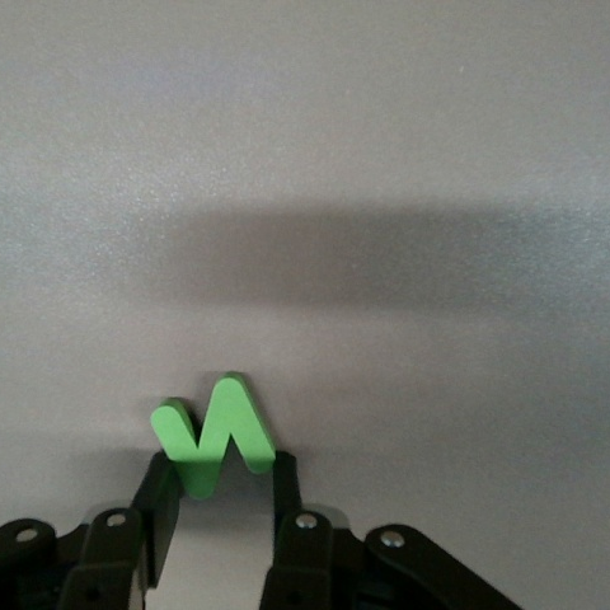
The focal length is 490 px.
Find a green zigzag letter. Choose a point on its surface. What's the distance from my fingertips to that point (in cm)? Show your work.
Where the fingertips would meet: pixel (223, 496), depth ≈ 16.4 cm
Green zigzag letter: pixel (214, 431), depth ≈ 14.7 cm
Ahead = object depth - fingertip depth = 14.7 - 16.4 = -1.7 cm
Right of the fingertips ≈ -0.2 cm
Down from the fingertips ≈ -2.6 cm
Distance = √(ahead² + right² + down²) = √((-1.7)² + (-0.2)² + (-2.6)²) = 3.1 cm
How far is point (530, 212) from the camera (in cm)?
14.2
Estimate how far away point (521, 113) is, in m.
0.14
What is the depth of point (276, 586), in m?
0.09
